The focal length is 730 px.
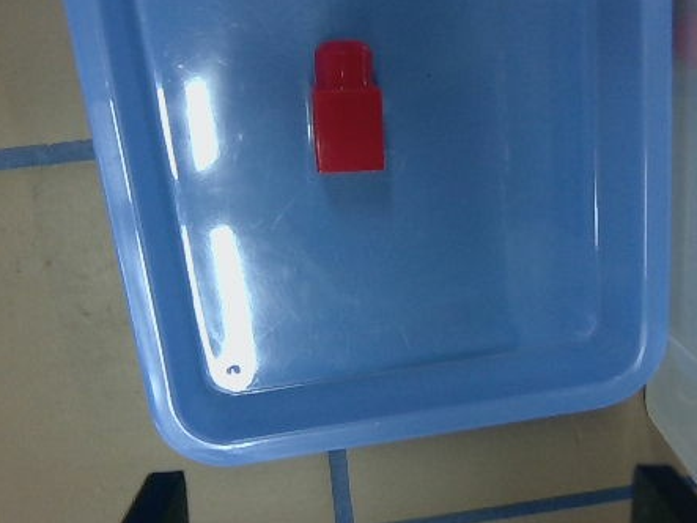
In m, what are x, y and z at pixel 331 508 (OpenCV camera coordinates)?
(-0.010, 0.140, 0.423)

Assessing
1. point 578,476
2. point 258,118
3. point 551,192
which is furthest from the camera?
point 578,476

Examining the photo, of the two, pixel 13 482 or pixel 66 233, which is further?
pixel 13 482

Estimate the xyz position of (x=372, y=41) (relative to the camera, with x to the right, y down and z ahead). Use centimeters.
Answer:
(1.1, -10.4, 34.1)

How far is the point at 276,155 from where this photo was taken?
1.160 ft

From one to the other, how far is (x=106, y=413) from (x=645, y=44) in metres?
0.320

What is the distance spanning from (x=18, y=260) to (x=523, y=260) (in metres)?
0.255

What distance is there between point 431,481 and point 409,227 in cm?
15.3

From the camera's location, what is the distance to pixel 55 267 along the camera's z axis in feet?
1.181

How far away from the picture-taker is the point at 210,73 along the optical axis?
338mm

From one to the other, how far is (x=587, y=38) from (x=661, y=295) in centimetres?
13.1

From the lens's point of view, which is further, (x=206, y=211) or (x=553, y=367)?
(x=553, y=367)

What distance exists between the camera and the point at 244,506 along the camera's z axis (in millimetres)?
416

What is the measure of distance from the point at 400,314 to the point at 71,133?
18.6cm

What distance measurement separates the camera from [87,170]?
347 mm

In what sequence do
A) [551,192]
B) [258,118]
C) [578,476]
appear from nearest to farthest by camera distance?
[258,118] → [551,192] → [578,476]

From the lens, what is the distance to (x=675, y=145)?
339 mm

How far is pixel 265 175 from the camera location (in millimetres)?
356

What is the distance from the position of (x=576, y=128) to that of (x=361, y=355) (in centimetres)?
16.1

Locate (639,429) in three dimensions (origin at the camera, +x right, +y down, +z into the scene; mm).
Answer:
(169, 97, 428)

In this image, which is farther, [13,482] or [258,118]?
[13,482]

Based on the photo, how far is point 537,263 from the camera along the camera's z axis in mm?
386

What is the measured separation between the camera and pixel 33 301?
36.4cm
